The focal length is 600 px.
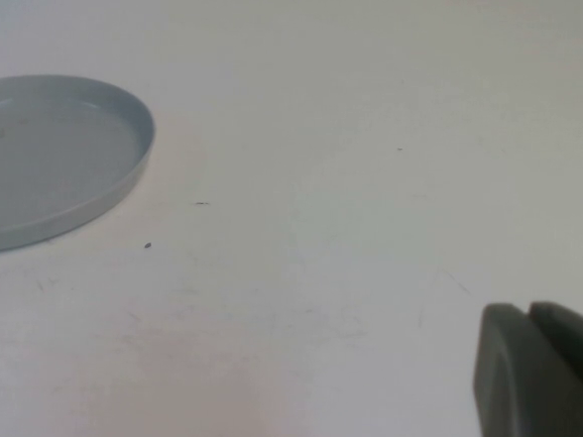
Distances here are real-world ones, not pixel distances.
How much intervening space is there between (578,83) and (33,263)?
1.361 ft

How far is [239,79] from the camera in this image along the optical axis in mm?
464

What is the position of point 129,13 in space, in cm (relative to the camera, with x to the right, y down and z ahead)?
(-14.5, -18.3, 55.1)

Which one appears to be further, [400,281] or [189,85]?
[189,85]

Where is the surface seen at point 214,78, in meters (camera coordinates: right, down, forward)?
(-0.059, -0.106, 0.464)

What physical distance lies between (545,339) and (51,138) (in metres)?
0.351

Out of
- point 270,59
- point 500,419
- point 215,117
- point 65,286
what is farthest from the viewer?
point 270,59

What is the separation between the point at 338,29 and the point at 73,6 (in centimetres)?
24.1

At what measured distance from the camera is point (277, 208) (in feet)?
1.134

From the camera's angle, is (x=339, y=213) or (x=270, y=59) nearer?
(x=339, y=213)

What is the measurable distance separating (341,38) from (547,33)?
0.188 m

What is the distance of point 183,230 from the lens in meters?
0.327

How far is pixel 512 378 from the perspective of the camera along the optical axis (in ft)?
0.287

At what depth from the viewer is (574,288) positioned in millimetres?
306

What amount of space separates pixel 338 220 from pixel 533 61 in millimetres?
274

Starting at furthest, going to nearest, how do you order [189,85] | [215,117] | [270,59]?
[270,59] > [189,85] > [215,117]

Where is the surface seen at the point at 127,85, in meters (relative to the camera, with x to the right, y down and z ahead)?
(-0.120, -0.098, 0.448)

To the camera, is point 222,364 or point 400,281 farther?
point 400,281

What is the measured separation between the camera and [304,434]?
0.779ft

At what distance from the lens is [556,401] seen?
82mm

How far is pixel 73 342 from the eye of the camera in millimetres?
267

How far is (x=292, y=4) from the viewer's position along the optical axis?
58.4cm

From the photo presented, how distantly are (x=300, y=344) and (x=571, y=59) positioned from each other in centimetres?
38.4
